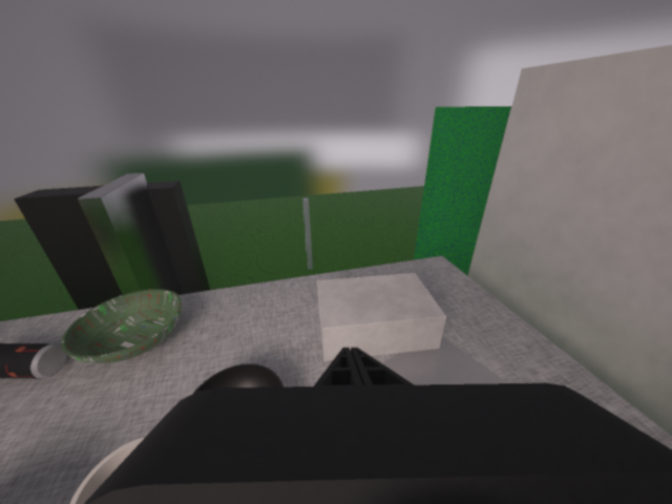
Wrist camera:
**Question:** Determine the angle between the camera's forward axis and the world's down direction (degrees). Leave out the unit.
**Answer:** 62

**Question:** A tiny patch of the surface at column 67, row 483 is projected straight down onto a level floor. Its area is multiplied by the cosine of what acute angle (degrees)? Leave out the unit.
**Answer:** 0

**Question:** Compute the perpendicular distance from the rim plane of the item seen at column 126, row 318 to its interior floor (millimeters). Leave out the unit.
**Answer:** 48

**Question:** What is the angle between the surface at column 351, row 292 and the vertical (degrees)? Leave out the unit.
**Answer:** 90

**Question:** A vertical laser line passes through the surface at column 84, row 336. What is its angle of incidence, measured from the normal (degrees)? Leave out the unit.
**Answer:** 53

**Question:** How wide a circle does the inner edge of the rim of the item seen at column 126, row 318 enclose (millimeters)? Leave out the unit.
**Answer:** 171

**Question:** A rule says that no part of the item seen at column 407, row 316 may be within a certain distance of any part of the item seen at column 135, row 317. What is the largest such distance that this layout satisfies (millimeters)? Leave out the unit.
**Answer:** 259

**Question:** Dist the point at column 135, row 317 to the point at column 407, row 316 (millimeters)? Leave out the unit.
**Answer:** 540

